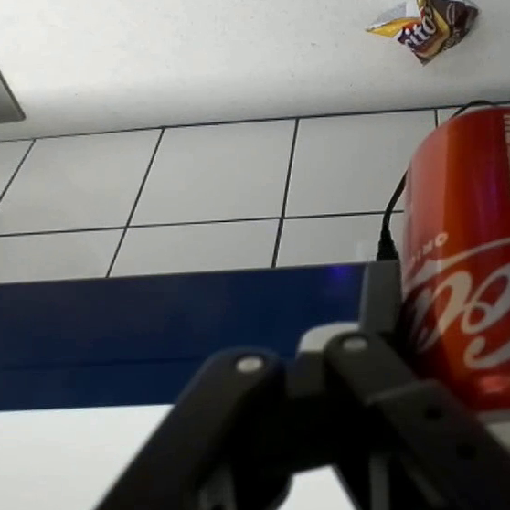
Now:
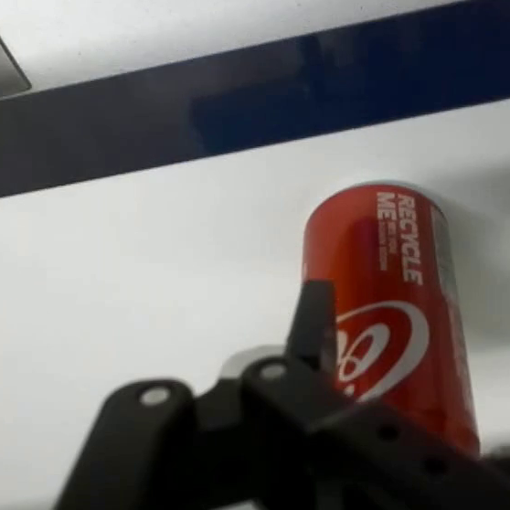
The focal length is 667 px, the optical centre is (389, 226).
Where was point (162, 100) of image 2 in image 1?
[139, 325]
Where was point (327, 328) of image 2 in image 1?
on the gripper
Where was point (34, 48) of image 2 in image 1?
[32, 85]
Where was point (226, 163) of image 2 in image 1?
hidden
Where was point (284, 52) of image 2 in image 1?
[250, 290]
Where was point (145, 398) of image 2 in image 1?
on the gripper
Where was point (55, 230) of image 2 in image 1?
[34, 438]
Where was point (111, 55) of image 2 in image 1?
[107, 99]
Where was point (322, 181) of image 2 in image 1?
hidden
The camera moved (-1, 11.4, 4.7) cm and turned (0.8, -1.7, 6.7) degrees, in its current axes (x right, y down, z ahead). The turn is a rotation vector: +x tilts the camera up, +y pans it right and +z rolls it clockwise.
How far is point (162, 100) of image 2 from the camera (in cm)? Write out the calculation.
Same point in image 1: (139, 325)
Lens distortion: small
With the camera's turn undone = (139, 325) rotated by (-0.8, 1.7, -6.7) degrees = (174, 361)
Disparity in y = 361 - 100 = 261 px
Pixels from centre = 361 - 226 = 135 px
Depth = (focal length · move down - pixels from centre · move ahead) / disparity = (667 · 11.4 - 135 · 4.7) / 261 = (7603.8 - 634.5) / 261 = 6969.3 / 261 = 26.7 cm
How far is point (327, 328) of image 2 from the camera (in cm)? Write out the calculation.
Same point in image 1: it moves with the camera, so can't triangulate
Estimated depth ≈ 13.4 cm
